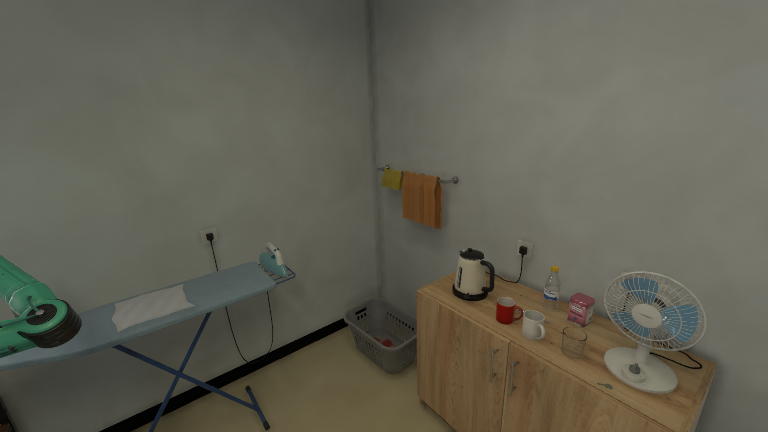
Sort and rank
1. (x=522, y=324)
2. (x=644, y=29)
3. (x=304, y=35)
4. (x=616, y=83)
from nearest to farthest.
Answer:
1. (x=644, y=29)
2. (x=616, y=83)
3. (x=522, y=324)
4. (x=304, y=35)

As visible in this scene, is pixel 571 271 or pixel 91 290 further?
pixel 91 290

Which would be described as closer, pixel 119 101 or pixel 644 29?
pixel 644 29

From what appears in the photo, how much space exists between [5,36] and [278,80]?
3.650 ft

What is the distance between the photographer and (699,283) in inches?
47.28

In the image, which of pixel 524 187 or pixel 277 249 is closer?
pixel 524 187

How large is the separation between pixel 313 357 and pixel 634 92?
7.921 feet

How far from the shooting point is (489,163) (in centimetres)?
178.4

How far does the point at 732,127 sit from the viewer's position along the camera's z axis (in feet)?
3.45

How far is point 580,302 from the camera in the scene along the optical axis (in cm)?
139.9

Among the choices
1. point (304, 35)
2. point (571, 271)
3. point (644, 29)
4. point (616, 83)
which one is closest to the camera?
point (644, 29)

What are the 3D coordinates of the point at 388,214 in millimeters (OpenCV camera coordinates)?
(36, -12, 2613)

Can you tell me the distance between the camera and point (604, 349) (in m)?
1.29

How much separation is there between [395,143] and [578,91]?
1.22 meters

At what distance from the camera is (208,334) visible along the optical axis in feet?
6.83

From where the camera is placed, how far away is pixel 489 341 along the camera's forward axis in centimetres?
143.2

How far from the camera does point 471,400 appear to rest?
5.279 feet

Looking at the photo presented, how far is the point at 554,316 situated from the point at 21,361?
7.061 feet

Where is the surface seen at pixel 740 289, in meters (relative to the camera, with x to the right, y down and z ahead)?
(1.208, 0.249, 1.119)

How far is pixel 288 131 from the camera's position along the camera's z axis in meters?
2.11

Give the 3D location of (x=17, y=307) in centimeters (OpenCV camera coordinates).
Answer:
(-93.8, 23.4, 84.5)

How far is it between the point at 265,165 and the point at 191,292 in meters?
0.84

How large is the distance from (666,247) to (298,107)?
200.7 centimetres
